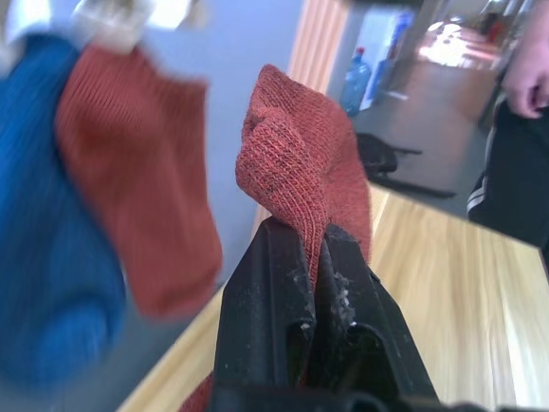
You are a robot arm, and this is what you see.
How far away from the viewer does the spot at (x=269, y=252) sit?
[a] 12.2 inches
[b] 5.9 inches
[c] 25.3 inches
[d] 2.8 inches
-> [d]
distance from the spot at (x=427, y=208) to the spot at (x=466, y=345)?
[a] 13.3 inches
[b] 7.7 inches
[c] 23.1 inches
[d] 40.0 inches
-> [b]
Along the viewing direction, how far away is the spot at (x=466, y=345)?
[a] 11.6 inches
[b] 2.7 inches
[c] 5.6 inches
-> [a]
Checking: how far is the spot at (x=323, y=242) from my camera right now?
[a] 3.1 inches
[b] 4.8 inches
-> [a]
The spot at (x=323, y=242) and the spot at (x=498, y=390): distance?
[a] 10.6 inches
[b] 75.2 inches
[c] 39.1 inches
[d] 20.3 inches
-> [a]
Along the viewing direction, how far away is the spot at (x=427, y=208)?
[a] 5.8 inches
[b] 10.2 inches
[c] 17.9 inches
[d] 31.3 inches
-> [c]
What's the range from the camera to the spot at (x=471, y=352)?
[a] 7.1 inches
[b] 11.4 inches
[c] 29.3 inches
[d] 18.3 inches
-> [b]
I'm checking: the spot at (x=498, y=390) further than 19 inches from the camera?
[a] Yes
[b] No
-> [b]
